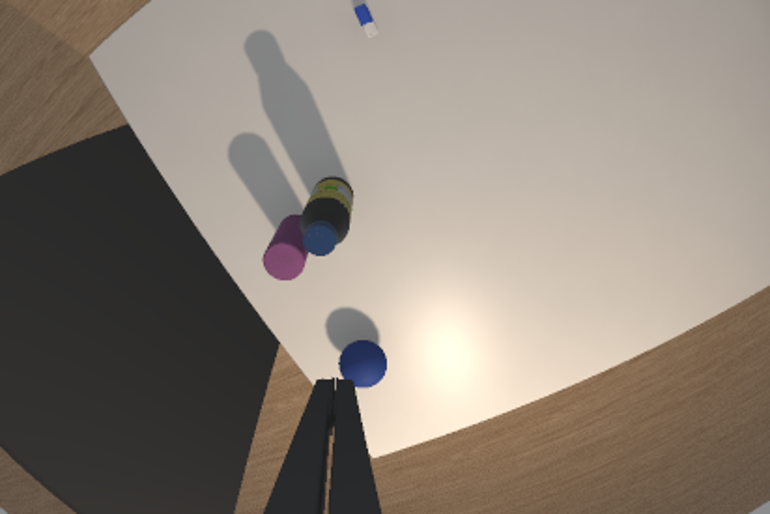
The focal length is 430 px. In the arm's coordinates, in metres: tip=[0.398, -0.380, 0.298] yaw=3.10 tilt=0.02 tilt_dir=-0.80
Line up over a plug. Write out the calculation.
Plug: at (365, 19)
Going straight down, the gripper lands at: (362, 158)
Offset right in the picture: about 0.001 m
Offset up in the picture: about 0.159 m
Picture right, in the arm's axes = (cos(yaw), sin(yaw)) = (cos(3.10), sin(3.10)) = (-0.999, 0.042)
Picture up, in the arm's axes = (-sin(yaw), cos(yaw)) = (-0.042, -0.999)
Move = offset right * picture right + offset up * picture up = 0.001 * (-0.999, 0.042) + 0.159 * (-0.042, -0.999) = (-0.008, -0.159) m
Goal = tip + move = (0.398, -0.380) + (-0.008, -0.159) = (0.390, -0.539) m
Distance to move = sqrt((-0.008)^2 + (-0.159)^2) = 0.159 m
Lined up before the move (within 0.02 m)? 0.159 >= 0.02, so no
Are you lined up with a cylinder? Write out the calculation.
Cylinder: at (286, 251)
Going straight down, the gripper lands at: (362, 158)
Offset right in the picture: about -0.075 m
Offset up in the picture: about -0.079 m
Picture right, in the arm's axes = (cos(yaw), sin(yaw)) = (cos(3.10), sin(3.10)) = (-0.999, 0.042)
Picture up, in the arm's axes = (-sin(yaw), cos(yaw)) = (-0.042, -0.999)
Move = offset right * picture right + offset up * picture up = -0.075 * (-0.999, 0.042) + (-0.079) * (-0.042, -0.999) = (0.078, 0.076) m
Goal = tip + move = (0.398, -0.380) + (0.078, 0.076) = (0.476, -0.304) m
Distance to move = sqrt(0.078^2 + 0.076^2) = 0.109 m
Lined up (within 0.02 m)? 0.109 >= 0.02, so no
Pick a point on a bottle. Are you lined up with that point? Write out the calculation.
Bottle: at (327, 215)
Going straight down, the gripper lands at: (362, 158)
Offset right in the picture: about -0.029 m
Offset up in the picture: about -0.031 m
Picture right, in the arm's axes = (cos(yaw), sin(yaw)) = (cos(3.10), sin(3.10)) = (-0.999, 0.042)
Picture up, in the arm's axes = (-sin(yaw), cos(yaw)) = (-0.042, -0.999)
Move = offset right * picture right + offset up * picture up = -0.029 * (-0.999, 0.042) + (-0.031) * (-0.042, -0.999) = (0.030, 0.030) m
Goal = tip + move = (0.398, -0.380) + (0.030, 0.030) = (0.428, -0.350) m
Distance to move = sqrt(0.030^2 + 0.030^2) = 0.042 m
Lined up (within 0.02 m)? 0.042 >= 0.02, so no
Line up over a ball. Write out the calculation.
Ball: at (363, 363)
Going straight down, the gripper lands at: (362, 158)
Offset right in the picture: about 0.006 m
Offset up in the picture: about -0.250 m
Picture right, in the arm's axes = (cos(yaw), sin(yaw)) = (cos(3.10), sin(3.10)) = (-0.999, 0.042)
Picture up, in the arm's axes = (-sin(yaw), cos(yaw)) = (-0.042, -0.999)
Move = offset right * picture right + offset up * picture up = 0.006 * (-0.999, 0.042) + (-0.250) * (-0.042, -0.999) = (0.005, 0.250) m
Goal = tip + move = (0.398, -0.380) + (0.005, 0.250) = (0.403, -0.130) m
Distance to move = sqrt(0.005^2 + 0.250^2) = 0.250 m
Lined up before the move (within 0.02 m)? 0.250 >= 0.02, so no
